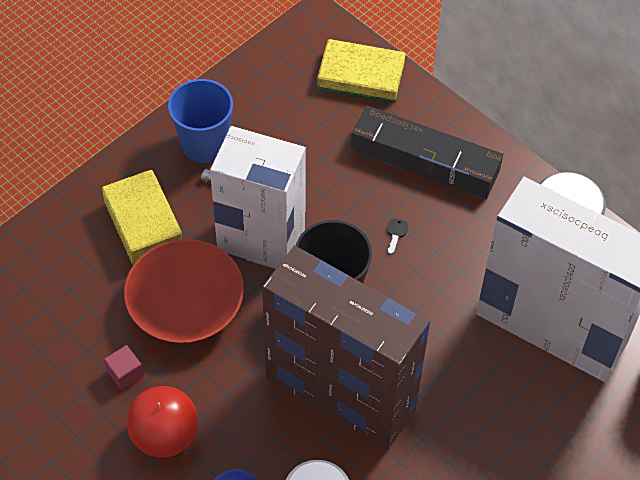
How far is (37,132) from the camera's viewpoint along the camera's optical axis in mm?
2534

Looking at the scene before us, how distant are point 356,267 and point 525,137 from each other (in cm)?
76.4

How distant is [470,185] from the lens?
1684mm

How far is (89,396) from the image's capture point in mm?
1550

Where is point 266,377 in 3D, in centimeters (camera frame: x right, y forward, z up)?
(-5.9, 156.4, -15.2)

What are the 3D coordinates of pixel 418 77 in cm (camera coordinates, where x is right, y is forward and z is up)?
(12.5, 179.2, 20.6)

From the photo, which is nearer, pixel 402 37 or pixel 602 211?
pixel 602 211

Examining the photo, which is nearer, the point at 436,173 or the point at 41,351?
the point at 41,351

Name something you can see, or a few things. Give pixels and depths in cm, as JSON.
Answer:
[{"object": "cup", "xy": [201, 112], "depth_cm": 172.0}, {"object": "box", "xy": [343, 346], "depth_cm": 139.1}]

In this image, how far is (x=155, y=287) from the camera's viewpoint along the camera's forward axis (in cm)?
161.7

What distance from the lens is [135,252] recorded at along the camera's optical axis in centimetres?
161.2

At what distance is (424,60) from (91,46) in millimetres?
622

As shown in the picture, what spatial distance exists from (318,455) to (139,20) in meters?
1.370

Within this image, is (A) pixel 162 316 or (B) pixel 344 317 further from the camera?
(A) pixel 162 316

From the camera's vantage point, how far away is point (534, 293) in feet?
4.949

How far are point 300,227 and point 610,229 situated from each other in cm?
37.7

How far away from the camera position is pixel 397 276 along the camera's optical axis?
1636mm

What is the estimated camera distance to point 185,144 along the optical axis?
1.688m
